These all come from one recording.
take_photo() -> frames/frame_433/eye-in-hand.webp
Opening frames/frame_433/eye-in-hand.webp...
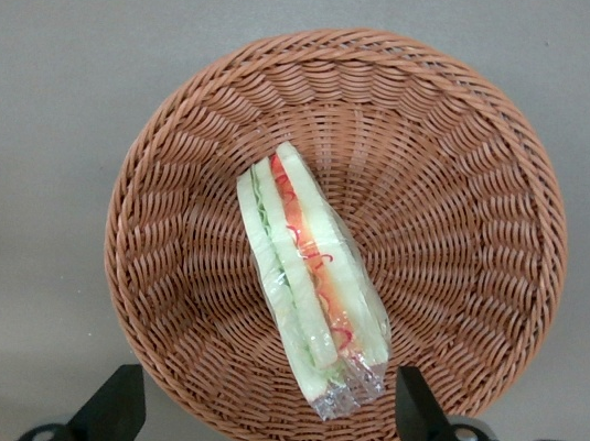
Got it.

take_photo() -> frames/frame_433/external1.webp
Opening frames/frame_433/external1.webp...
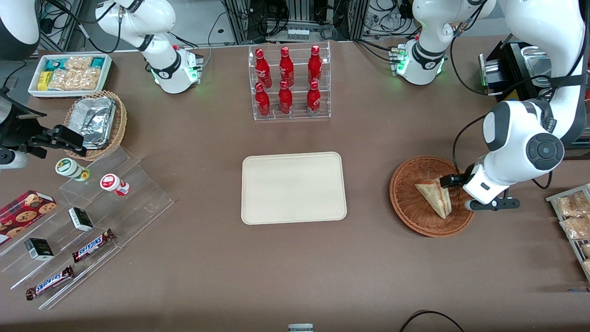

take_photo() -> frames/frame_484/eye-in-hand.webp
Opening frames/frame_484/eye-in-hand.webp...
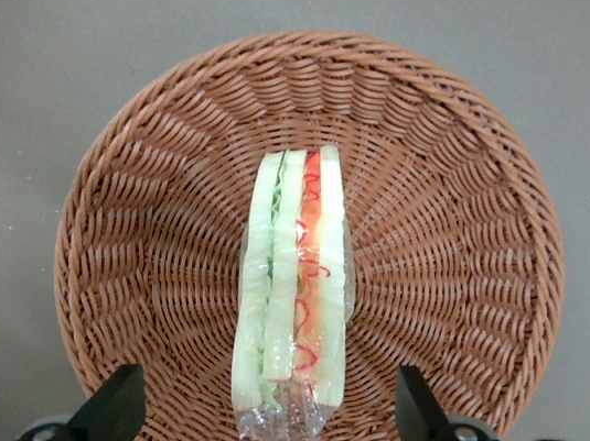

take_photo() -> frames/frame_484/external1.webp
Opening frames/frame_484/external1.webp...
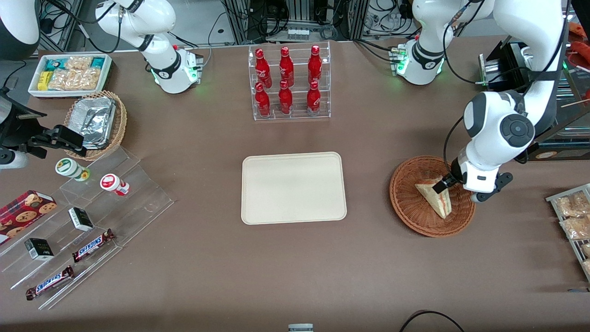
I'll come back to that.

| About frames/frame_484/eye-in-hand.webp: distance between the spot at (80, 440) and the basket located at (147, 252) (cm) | 18.8 |
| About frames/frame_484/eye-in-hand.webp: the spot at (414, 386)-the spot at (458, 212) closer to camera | spot at (414, 386) |
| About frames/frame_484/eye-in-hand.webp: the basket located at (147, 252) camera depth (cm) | 28.9 |
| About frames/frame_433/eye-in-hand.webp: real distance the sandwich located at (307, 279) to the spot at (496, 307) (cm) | 15.4 |
